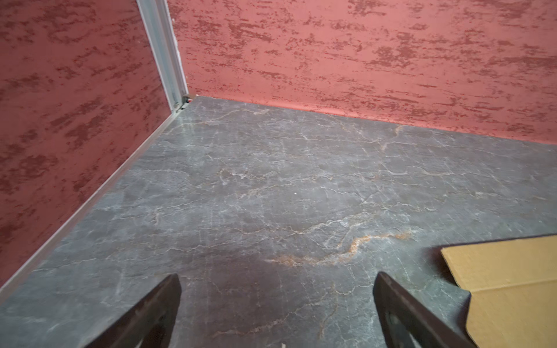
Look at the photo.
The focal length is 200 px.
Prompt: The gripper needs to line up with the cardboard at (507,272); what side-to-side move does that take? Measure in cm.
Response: Seen from the wrist camera, the cardboard is offset from the fingertips by 24.7 cm right.

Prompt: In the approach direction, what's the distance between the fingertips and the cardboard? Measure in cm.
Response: Looking down the gripper's axis, the fingertips are behind the cardboard by 7.7 cm.

